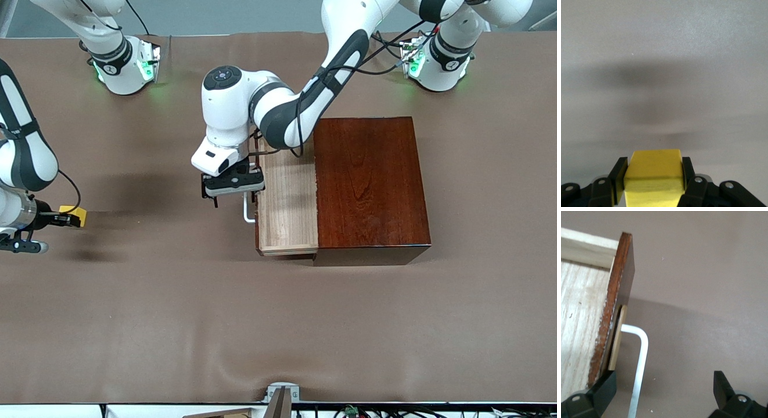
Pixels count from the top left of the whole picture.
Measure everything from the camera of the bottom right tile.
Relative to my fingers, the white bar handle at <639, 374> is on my left.
